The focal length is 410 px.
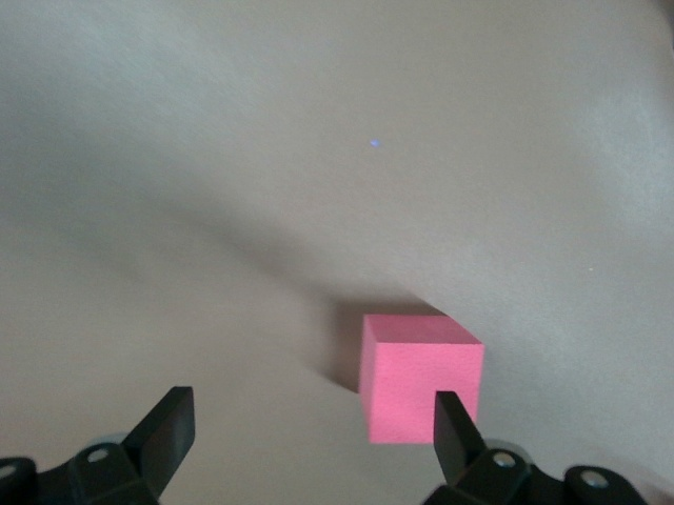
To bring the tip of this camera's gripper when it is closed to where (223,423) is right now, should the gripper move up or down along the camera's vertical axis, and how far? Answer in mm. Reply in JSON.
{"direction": "down", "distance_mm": 52}

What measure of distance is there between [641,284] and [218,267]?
293 mm

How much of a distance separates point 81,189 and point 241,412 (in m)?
0.178

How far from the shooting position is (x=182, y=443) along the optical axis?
0.141 meters

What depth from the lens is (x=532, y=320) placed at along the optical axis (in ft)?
0.930

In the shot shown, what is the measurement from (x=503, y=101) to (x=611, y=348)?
0.190 m

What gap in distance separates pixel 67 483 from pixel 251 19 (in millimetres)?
250

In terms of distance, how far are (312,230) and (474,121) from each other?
0.127m

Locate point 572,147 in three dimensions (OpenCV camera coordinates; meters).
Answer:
(0.155, -0.073, 0.270)

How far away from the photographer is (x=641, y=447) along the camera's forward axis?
0.988 feet

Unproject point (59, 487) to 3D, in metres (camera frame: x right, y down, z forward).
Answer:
(-0.069, 0.057, 0.100)

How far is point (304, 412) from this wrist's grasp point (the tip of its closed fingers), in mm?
127

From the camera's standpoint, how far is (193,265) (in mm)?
264

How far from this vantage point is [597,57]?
264mm

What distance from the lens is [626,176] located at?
275 millimetres

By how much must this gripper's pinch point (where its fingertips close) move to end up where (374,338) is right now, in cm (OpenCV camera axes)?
(2.9, -1.7, 6.3)

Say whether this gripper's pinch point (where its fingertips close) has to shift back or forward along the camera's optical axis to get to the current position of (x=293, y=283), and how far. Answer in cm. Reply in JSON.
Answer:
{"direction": "forward", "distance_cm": 10.6}

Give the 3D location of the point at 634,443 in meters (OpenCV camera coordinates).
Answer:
(0.218, 0.139, 0.300)

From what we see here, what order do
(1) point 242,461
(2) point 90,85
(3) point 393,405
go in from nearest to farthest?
1. (3) point 393,405
2. (2) point 90,85
3. (1) point 242,461

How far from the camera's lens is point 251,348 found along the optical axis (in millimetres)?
274

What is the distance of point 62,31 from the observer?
0.791 ft

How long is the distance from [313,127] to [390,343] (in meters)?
0.141

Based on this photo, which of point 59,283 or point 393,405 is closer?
point 393,405

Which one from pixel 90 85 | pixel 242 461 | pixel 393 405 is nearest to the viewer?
pixel 393 405

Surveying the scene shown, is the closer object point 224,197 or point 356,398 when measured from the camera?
point 224,197

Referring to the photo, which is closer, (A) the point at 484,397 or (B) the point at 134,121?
(B) the point at 134,121

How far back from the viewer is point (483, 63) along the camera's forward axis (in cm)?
25.9
